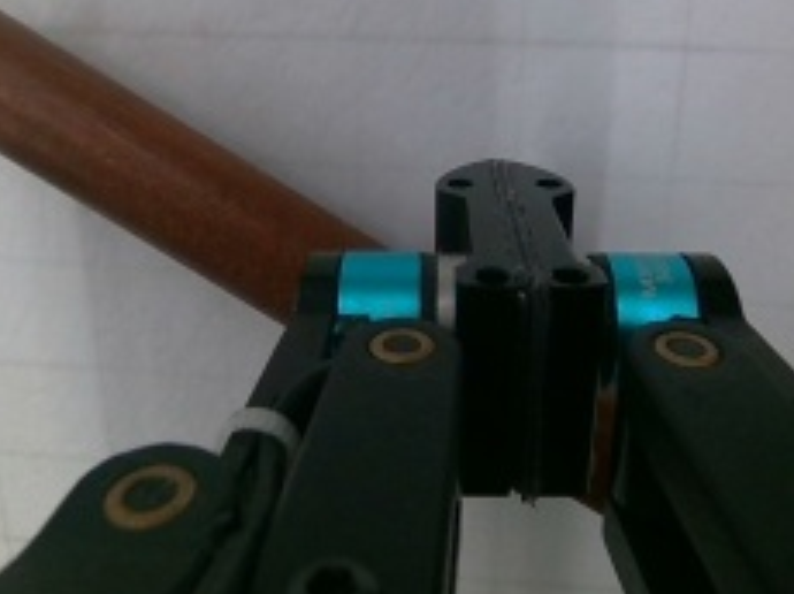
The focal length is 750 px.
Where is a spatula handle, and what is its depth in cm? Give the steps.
Pixel: (108, 153)
Opposite edges: (103, 215), (164, 115)
Span in the image = √((164 - 103)² + (215 - 115)²) = 117 px
True span ≈ 1.7 cm
Depth = focal length × true span / span in the image = 750 × 1.7 / 117 = 10.9 cm
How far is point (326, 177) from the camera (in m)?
0.119
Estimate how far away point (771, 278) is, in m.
0.118
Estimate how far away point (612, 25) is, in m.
0.109
